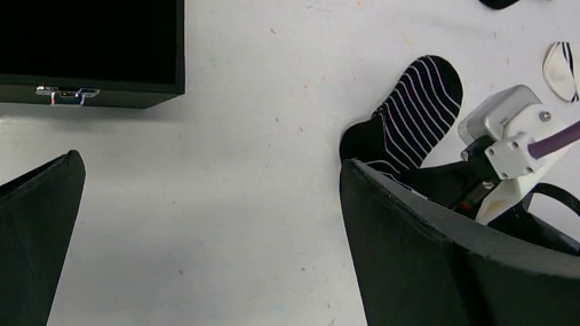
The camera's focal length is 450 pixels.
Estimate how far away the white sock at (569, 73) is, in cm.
61.8
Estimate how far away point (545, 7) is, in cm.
58.7
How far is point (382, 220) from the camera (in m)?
0.110
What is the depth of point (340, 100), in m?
0.409
